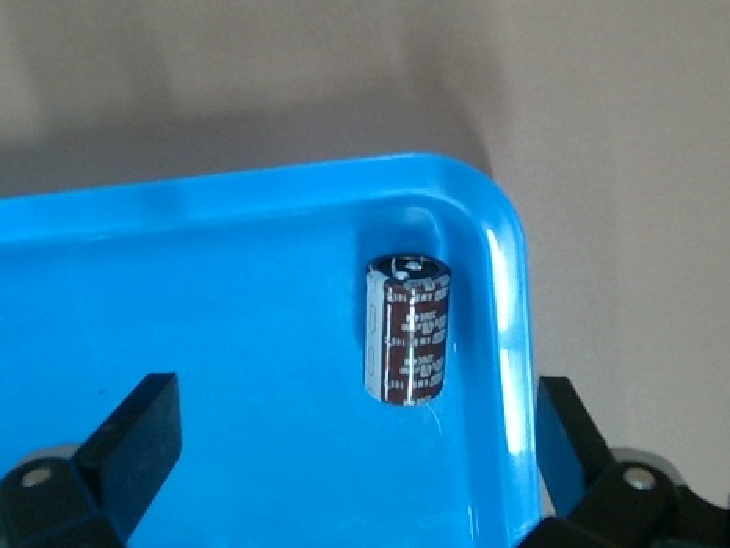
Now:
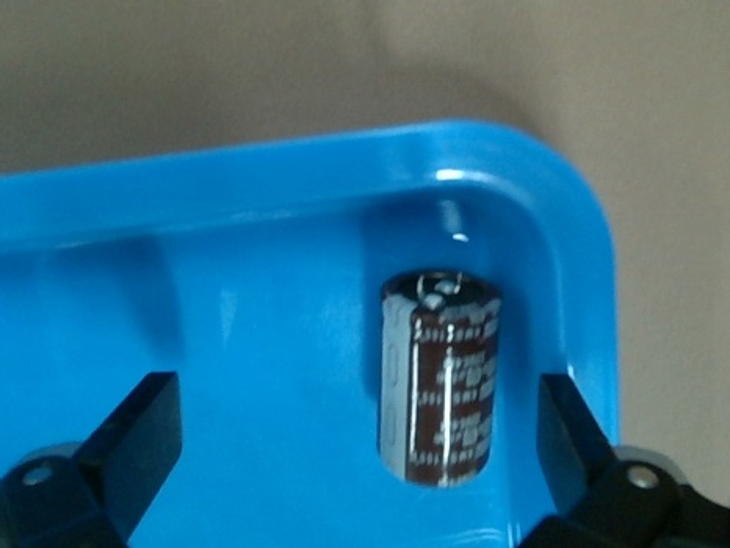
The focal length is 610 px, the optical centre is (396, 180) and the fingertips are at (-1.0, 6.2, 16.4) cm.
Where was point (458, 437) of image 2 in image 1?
[417, 370]
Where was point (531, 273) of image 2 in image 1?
[471, 257]
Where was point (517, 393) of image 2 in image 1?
[465, 344]
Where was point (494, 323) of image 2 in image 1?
[443, 290]
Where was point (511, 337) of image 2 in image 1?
[460, 304]
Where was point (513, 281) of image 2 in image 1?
[460, 263]
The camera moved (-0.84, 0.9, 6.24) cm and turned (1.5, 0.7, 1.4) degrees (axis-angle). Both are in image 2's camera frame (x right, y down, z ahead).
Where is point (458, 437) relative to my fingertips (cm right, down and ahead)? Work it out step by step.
In image 1: (417, 370)
Lens distortion: small
With the camera's turn undone = (417, 370) rotated by (-1.5, -0.7, -1.4) degrees = (415, 387)
Disparity in y = 387 − 437 = -50 px
Pixels from centre = 387 − 180 = 207 px
Depth = (focal length × move down − pixels from centre × move ahead) ÷ disparity = (610 × 0.9 − 207 × 6.24) ÷ (-50) = (549 − 1291.68) ÷ (-50) = -742.68 ÷ (-50) = 14.9 cm
Right of the camera = (x − centre x) × depth ÷ focal length = (458 − 396) × 14.9 ÷ 610 = 1.5 cm
Down from the camera = (y − centre y) × depth ÷ focal length = (437 − 180) × 14.9 ÷ 610 = 6.3 cm
From the fingertips = (right, down, depth) − fingertips = (1.5, 6.3, 14.9) − (-1.0, 6.2, 16.4) = (2.5, 0.1, -1.5) cm
Between the fingers? maybe
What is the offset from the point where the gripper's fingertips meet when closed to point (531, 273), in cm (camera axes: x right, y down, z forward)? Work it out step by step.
In image 1: (471, 257)
Lens distortion: small
With the camera's turn undone = (471, 257) rotated by (-1.5, -0.7, -1.4) degrees = (466, 271)
Disparity in x = 466 − 531 = -65 px
Pixels from centre = 466 − 396 = 70 px
Depth = (focal length × move right − pixels from centre × move ahead) ÷ disparity = (610 × (-0.84) − 70 × 6.24) ÷ (-65) = (-512.4 − 436.8) ÷ (-65) = -949.2 ÷ (-65) = 14.6 cm
Right of the camera = (x − centre x) × depth ÷ focal length = (531 − 396) × 14.6 ÷ 610 = 3.2 cm
Down from the camera = (y − centre y) × depth ÷ focal length = (273 − 180) × 14.6 ÷ 610 = 2.2 cm
From the fingertips = (right, down, depth) − fingertips = (3.2, 2.2, 14.6) − (-1.0, 6.2, 16.4) = (4.2, -4.0, -1.8) cm
Between the fingers? no
